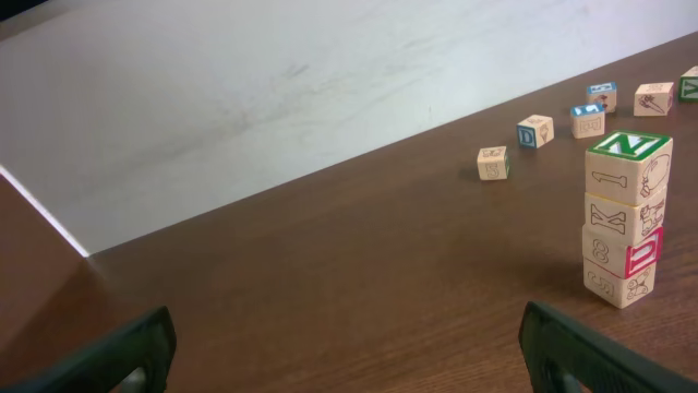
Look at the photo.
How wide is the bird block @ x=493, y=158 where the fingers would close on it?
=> 3.3 cm.
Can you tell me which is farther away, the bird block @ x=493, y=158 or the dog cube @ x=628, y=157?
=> The bird block.
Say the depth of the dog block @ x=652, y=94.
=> 41.0 cm.
